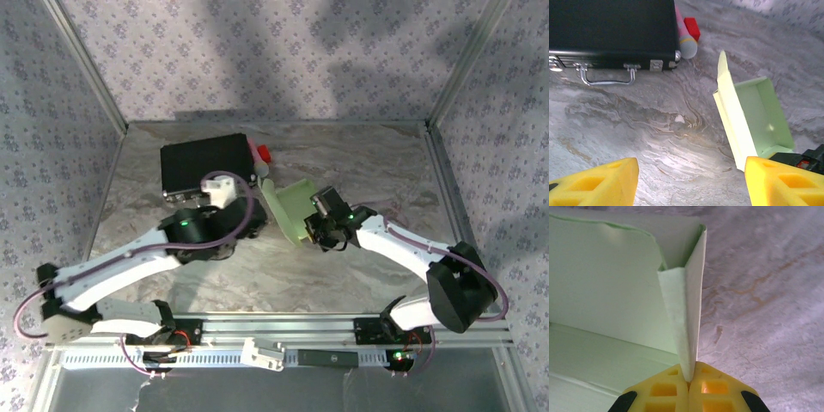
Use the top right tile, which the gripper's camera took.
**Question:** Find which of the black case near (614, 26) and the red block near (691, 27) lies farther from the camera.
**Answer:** red block

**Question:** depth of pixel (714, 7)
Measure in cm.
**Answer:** 54.1

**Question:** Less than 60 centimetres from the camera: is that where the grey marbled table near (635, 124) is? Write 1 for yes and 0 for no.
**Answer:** 1

